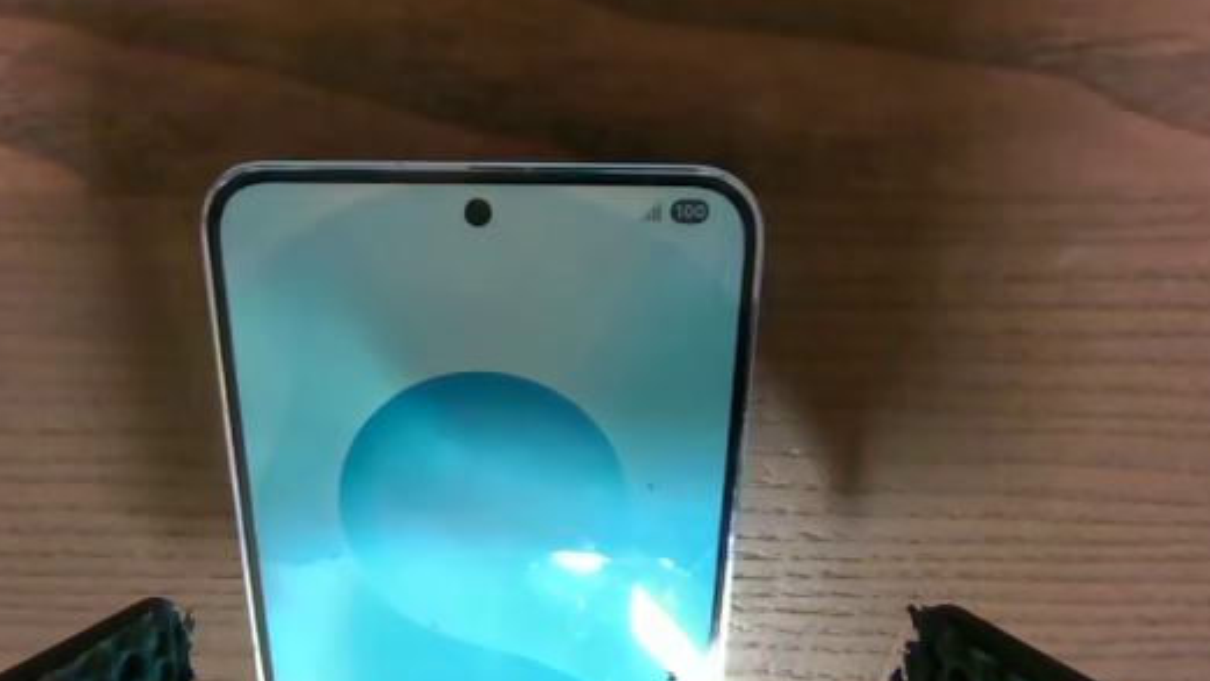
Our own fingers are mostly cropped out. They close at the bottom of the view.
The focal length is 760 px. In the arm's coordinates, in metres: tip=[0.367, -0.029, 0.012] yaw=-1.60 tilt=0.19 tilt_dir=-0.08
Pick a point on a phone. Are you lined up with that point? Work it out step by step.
Phone: at (484, 314)
Going straight down, the gripper lands at: (537, 593)
Gap right in the image ~ -0.007 m
Gap up in the image ~ 0.041 m
Image right, in the arm's axes = (cos(yaw), sin(yaw)) = (cos(-1.60), sin(-1.60)) = (-0.029, -1.000)
Image up, in the arm's axes = (-sin(yaw), cos(yaw)) = (1.000, -0.029)
Move = gap right * image right + gap up * image up = -0.007 * (-0.029, -1.000) + 0.041 * (1.000, -0.029) = (0.041, 0.006) m
Goal = tip + move = (0.367, -0.029) + (0.041, 0.006) = (0.408, -0.023) m
Distance to move = sqrt(0.041**2 + 0.006**2) = 0.041 m
Lined up (within 0.02 m)? 0.041 >= 0.02, so no
